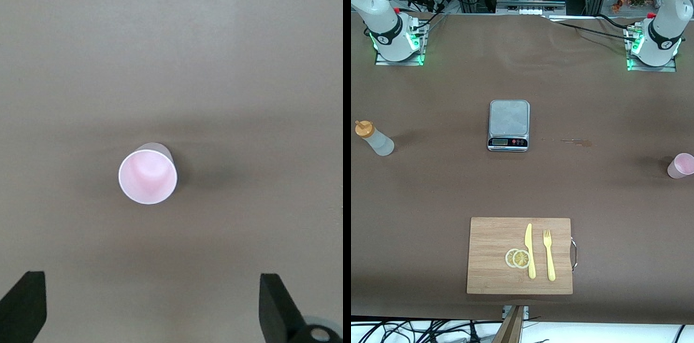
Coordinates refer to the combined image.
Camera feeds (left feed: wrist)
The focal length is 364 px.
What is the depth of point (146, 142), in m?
0.549
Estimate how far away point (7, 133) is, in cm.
54.6
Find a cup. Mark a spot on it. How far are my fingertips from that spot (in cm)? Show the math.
Where the fingertips would meet: pixel (155, 280), depth ≈ 16.4 cm
Cup: pixel (147, 176), depth ≈ 53.5 cm
Ahead = object depth - fingertip depth = 53.5 - 16.4 = 37.1 cm
Right of the fingertips ≈ -3.3 cm
Down from the fingertips ≈ -1.5 cm
Straight-line distance = √(ahead² + right² + down²) = √(37.1² + (-3.3)² + (-1.5)²) = 37.3 cm
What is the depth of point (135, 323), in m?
0.630
